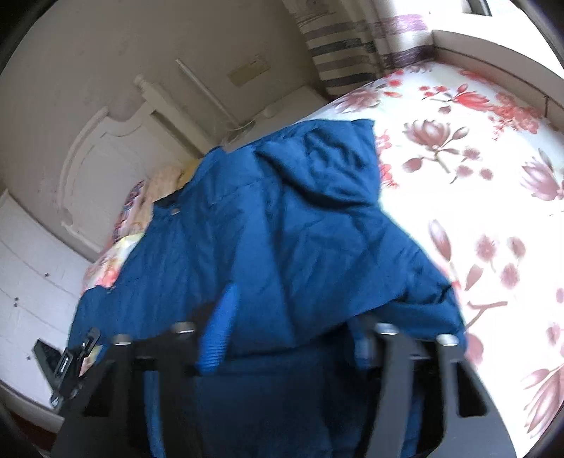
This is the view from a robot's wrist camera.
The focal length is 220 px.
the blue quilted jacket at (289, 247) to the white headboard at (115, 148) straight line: 130.5 cm
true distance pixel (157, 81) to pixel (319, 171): 107.3 cm
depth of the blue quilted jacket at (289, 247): 13.7 cm
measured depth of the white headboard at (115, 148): 88.1 cm
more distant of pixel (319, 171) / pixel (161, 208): pixel (161, 208)
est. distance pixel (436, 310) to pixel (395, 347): 3.3 cm
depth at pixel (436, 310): 7.7 cm
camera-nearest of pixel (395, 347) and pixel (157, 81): pixel (395, 347)
